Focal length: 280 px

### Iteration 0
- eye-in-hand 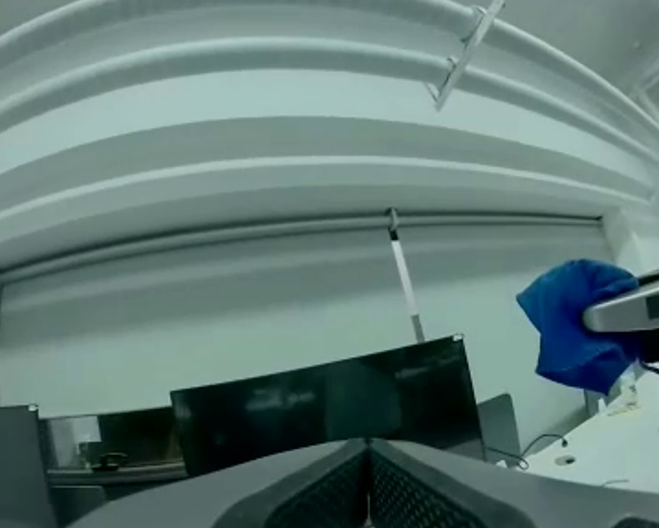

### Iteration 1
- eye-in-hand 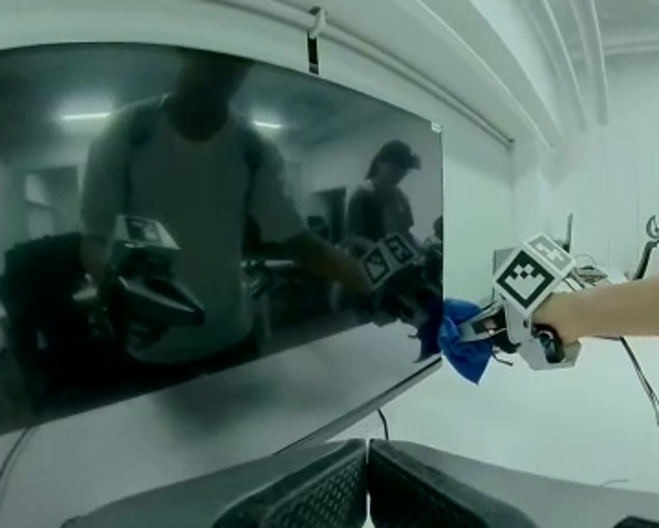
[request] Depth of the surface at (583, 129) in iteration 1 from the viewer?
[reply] 194.2 centimetres or so.
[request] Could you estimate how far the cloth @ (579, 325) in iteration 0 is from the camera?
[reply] 19.4 centimetres or so.
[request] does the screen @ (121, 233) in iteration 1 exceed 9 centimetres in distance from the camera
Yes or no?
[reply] yes
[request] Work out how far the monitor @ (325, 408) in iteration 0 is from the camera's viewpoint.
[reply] Around 50.9 centimetres.
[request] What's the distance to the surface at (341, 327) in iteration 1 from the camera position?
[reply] 27.8 centimetres or so.
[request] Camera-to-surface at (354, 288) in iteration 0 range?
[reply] Estimated at 109.2 centimetres.
